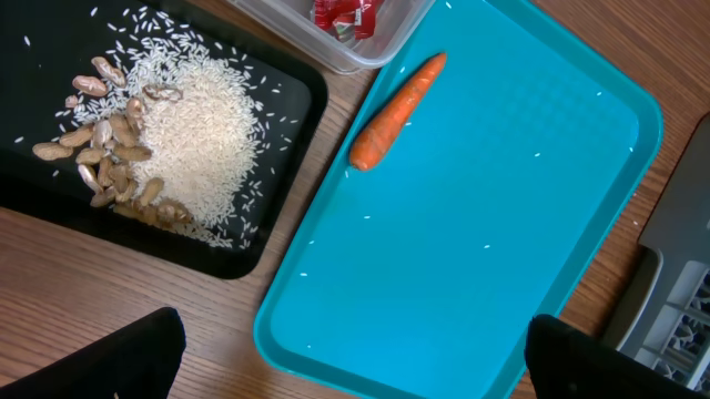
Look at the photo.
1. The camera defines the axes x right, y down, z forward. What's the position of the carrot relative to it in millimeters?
(16, -52, 305)
